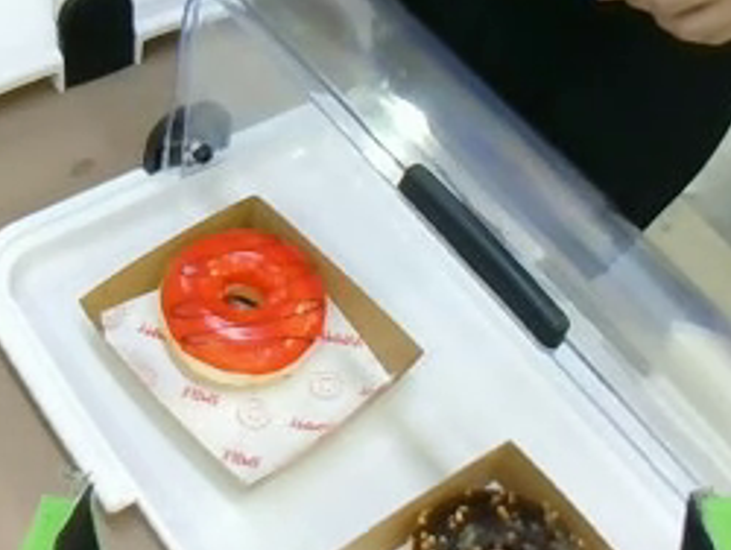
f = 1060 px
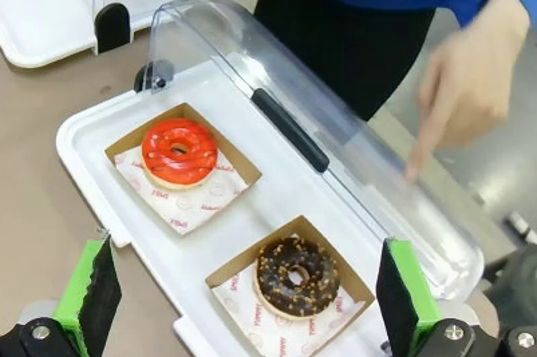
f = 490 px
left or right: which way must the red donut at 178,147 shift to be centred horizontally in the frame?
right
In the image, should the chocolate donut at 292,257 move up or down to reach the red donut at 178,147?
up
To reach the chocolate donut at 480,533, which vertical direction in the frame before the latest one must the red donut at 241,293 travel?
down
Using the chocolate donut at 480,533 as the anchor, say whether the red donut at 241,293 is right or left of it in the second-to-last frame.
left
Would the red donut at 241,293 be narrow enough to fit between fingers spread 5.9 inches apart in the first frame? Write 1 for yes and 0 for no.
1
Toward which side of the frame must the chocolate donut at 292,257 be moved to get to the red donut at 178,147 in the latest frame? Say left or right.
left
